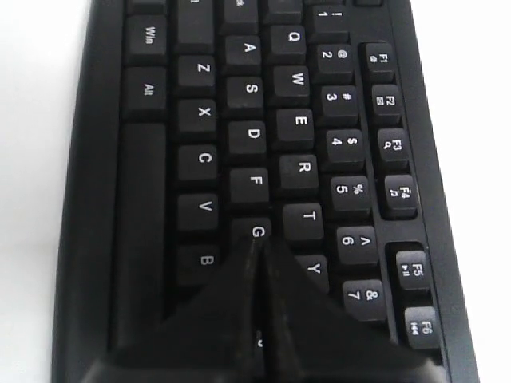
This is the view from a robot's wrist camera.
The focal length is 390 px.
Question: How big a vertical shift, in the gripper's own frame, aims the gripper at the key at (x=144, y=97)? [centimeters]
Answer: Moving 4.8 cm up aligns it.

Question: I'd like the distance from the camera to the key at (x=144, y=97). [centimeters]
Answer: The camera is 15.3 cm from the key at (x=144, y=97).

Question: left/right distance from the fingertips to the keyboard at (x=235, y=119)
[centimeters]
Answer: Looks like 0.9 cm left.

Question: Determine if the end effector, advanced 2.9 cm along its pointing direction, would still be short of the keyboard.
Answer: yes

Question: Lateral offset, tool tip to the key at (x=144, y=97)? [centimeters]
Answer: My estimate is 4.4 cm left.

